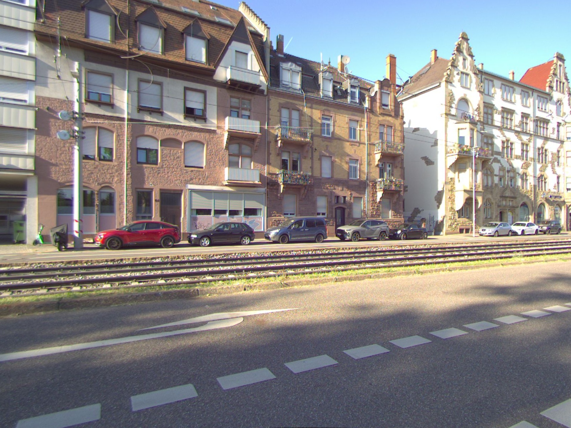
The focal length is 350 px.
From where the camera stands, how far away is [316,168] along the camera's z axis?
1190 inches

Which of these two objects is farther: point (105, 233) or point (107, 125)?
point (107, 125)

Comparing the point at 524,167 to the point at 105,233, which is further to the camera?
the point at 524,167

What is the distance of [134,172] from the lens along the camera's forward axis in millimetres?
24012

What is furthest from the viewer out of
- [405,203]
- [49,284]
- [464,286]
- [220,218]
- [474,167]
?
[405,203]

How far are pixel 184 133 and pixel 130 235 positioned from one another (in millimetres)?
8868

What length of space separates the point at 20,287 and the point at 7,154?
1658 centimetres

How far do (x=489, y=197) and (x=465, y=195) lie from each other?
470cm

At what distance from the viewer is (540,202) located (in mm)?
46533

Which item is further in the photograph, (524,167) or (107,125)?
(524,167)

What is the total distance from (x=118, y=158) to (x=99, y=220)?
4041mm

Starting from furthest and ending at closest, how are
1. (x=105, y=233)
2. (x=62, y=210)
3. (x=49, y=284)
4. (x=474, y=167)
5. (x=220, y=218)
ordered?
(x=474, y=167) > (x=220, y=218) > (x=62, y=210) > (x=105, y=233) > (x=49, y=284)

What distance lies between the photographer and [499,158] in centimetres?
4190

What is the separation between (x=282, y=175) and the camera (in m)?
27.7

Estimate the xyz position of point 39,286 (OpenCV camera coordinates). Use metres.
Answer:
(-5.72, 1.62, 8.60)

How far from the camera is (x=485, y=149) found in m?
40.7

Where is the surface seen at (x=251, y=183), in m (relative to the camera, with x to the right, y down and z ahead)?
(-2.64, -2.29, 27.48)

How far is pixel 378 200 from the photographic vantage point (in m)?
33.1

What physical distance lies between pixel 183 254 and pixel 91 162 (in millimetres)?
12913

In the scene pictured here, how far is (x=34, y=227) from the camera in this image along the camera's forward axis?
21.7 metres

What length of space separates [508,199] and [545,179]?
882 centimetres

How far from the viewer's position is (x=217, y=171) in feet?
86.7

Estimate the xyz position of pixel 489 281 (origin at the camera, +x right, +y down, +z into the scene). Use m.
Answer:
(4.66, 1.48, 7.73)
